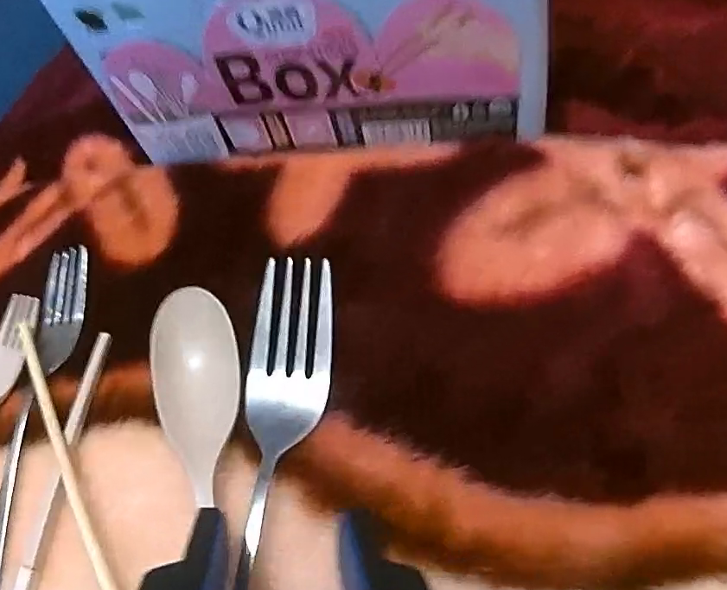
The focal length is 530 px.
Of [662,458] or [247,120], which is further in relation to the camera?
[247,120]

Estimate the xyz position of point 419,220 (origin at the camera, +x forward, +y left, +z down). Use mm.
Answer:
(176, -19, -25)

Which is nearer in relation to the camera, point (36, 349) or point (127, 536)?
point (127, 536)

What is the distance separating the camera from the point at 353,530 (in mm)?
104

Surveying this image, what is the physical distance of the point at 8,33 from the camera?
0.492m

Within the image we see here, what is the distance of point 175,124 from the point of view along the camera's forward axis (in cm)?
21.4

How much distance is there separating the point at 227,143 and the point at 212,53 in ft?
0.162

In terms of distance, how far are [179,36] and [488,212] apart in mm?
127

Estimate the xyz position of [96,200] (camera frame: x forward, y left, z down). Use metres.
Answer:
(0.228, 0.124, -0.049)

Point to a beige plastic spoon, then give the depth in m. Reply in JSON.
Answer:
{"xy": [195, 369], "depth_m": 0.151}

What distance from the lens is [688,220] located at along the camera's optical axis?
0.508 ft

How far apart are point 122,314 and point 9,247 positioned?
11.1cm

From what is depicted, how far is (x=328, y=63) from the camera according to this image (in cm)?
17.8

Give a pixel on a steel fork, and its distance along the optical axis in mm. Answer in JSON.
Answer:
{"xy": [290, 360], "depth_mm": 149}

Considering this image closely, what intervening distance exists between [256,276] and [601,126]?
0.536 feet

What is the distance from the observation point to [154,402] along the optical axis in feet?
0.513

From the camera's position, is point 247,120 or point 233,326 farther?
point 247,120

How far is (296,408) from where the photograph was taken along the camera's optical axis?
0.141 meters

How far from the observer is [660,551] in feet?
0.336
